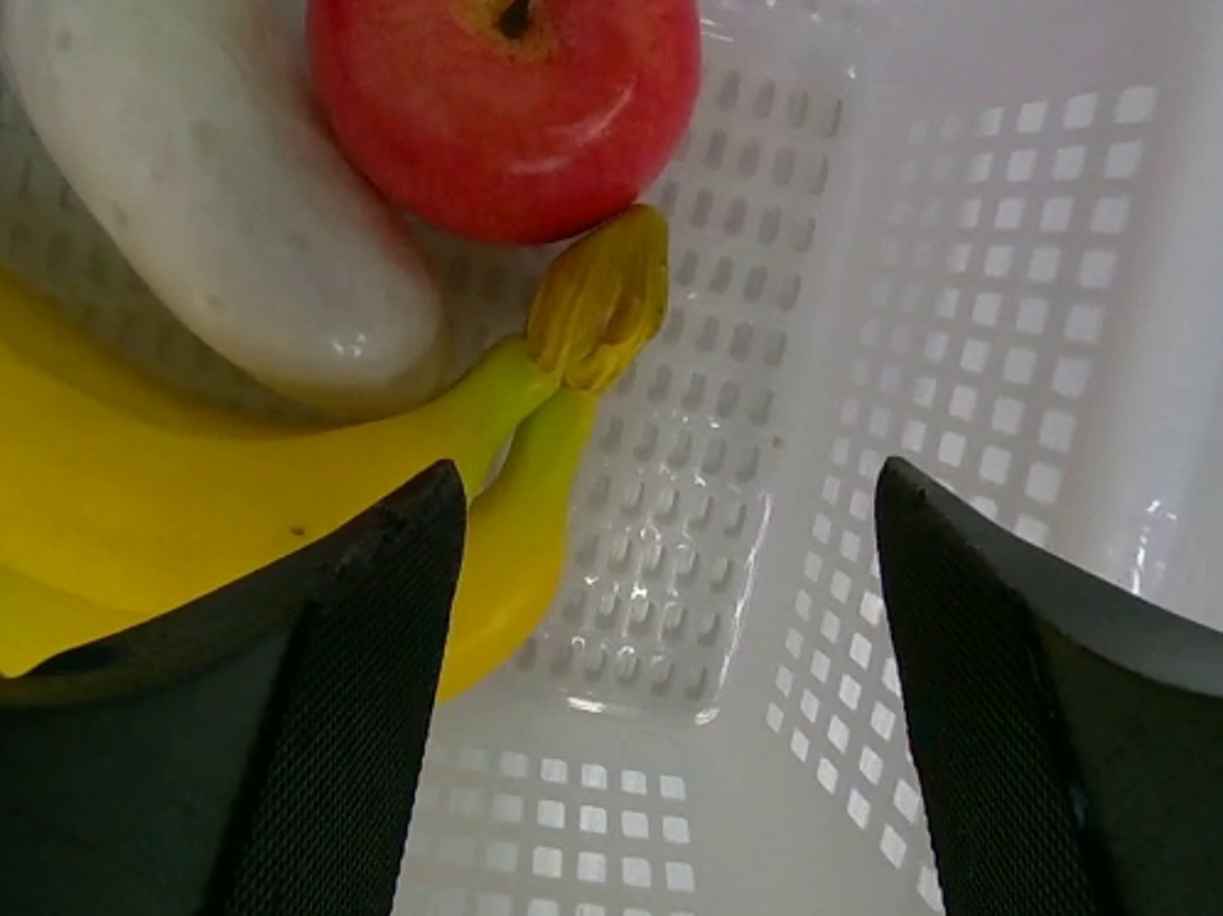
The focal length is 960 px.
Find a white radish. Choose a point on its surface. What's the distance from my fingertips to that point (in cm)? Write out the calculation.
Where the fingertips would meet: pixel (657, 462), depth: about 14.9 cm
White radish: pixel (202, 160), depth: about 18.7 cm
Forward = object depth - fingertip depth = 18.7 - 14.9 = 3.8 cm
Right of the fingertips: about -8.9 cm
Down from the fingertips: about -5.4 cm
Total distance = sqrt(forward^2 + right^2 + down^2) = sqrt(3.8^2 + (-8.9)^2 + (-5.4)^2) = 11.1 cm
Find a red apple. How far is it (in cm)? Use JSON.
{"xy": [504, 38], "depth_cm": 18.0}
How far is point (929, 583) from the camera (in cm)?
11.7
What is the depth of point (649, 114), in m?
0.189
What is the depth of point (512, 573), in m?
0.210
